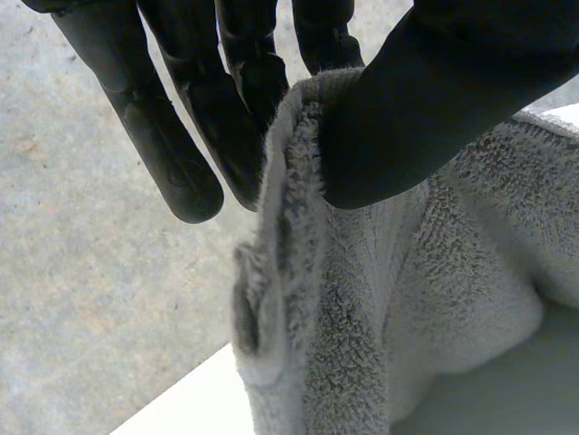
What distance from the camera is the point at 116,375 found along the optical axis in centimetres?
61.1

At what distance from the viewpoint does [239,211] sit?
68.1 cm

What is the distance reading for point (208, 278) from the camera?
26.06 inches

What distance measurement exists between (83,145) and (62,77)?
98mm

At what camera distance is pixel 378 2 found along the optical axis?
778mm

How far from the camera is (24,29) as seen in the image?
568mm

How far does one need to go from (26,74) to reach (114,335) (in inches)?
15.11

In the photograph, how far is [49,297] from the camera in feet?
1.90

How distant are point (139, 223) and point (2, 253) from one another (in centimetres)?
17.5

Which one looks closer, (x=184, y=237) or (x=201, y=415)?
(x=201, y=415)

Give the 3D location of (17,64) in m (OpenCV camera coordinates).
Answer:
(-0.369, -0.208, 0.565)

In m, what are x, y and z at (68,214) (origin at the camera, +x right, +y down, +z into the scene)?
(-0.311, -0.004, 0.587)

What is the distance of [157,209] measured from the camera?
63.2cm

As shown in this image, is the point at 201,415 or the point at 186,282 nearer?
the point at 201,415

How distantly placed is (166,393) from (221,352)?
9.7 centimetres

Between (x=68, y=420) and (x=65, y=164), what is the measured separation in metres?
0.36

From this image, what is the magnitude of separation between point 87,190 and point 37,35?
222mm

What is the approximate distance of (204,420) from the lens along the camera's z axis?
488 mm

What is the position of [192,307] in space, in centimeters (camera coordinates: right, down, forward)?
(-15.2, 14.2, 65.3)

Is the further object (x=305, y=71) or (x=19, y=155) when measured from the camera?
(x=305, y=71)

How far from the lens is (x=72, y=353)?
589 mm
